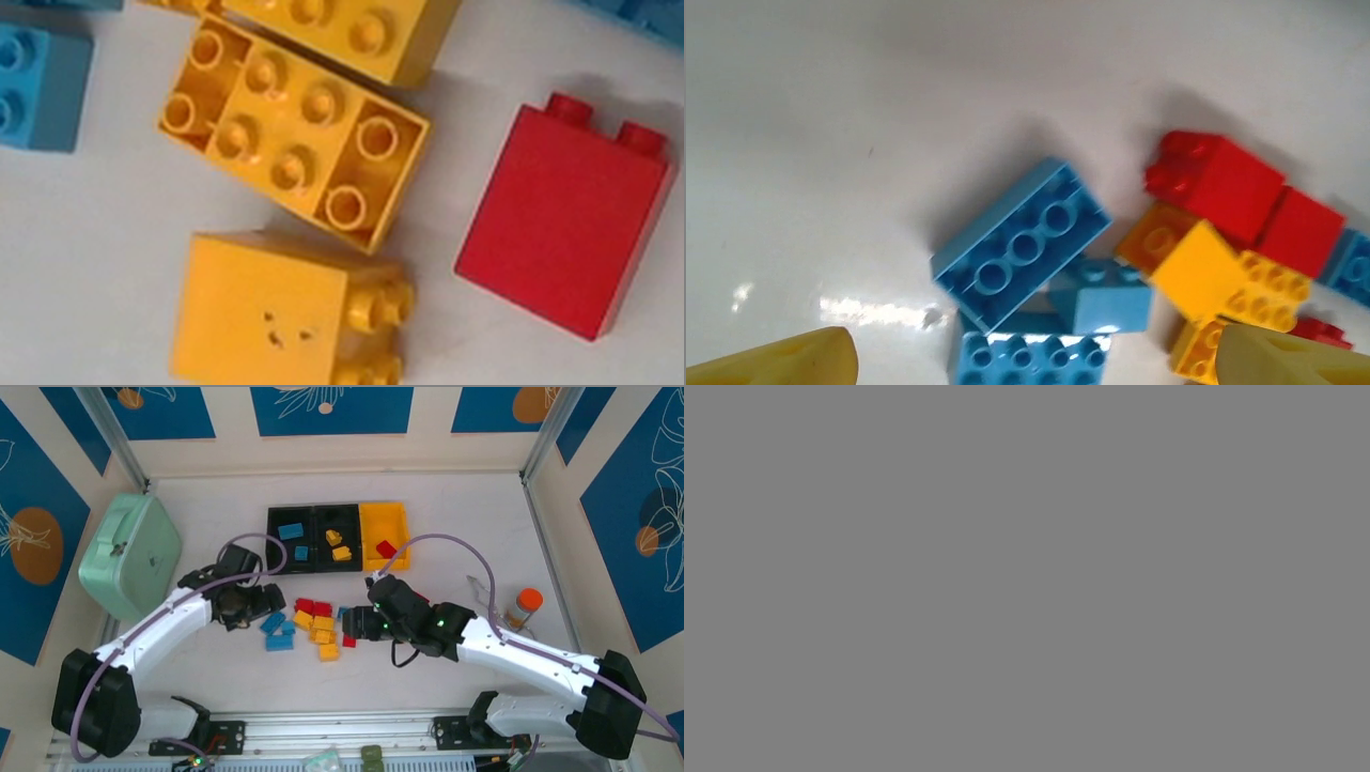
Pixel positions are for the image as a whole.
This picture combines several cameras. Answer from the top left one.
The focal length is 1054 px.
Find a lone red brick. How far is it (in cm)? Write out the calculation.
Position in the image: (567, 215)
Endpoints: (527, 308), (602, 131)
Span in the image = √((602 - 527)² + (308 - 131)²) = 192 px
True span ≈ 3.8 cm
Depth = focal length × true span / span in the image = 1054 × 3.8 / 192 = 20.9 cm
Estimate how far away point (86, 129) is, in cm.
28.5
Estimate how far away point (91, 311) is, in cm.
27.8
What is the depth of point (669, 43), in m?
0.195
